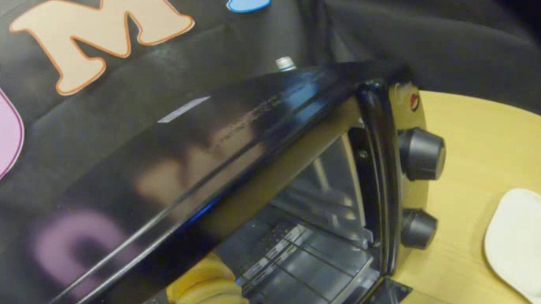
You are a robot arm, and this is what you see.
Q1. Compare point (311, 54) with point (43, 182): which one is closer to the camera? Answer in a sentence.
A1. Of point (311, 54) and point (43, 182), nearest the camera position is point (43, 182).

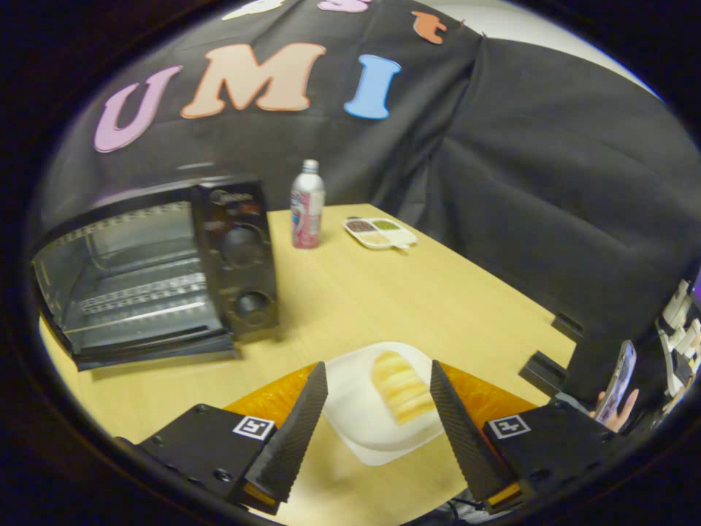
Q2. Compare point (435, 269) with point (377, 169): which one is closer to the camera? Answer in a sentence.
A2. Of point (435, 269) and point (377, 169), nearest the camera position is point (435, 269).

